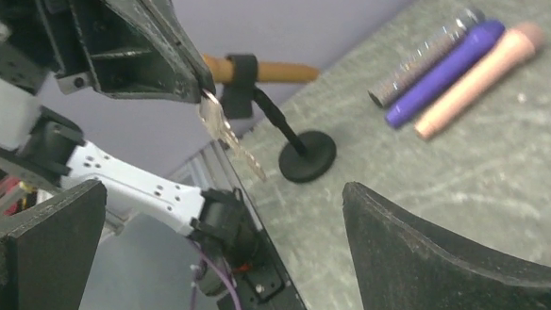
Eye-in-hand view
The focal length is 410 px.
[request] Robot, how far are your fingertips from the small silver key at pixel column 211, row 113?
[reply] ~53 millimetres
